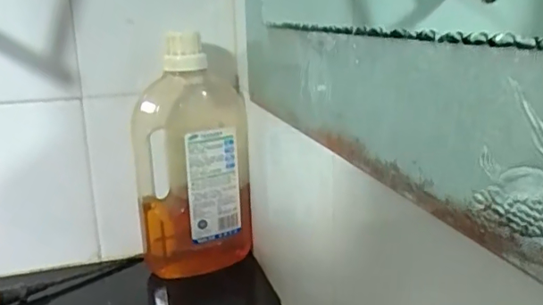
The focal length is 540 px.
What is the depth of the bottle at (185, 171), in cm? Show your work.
Edges: (179, 31), (205, 273)
Real size: about 26.6 cm
Apparent size = sqrt((205 - 179)^2 + (273 - 31)^2) = 243 px
Depth = focal length * real size / apparent size = 540 * 26.6 / 243 = 59.1 cm
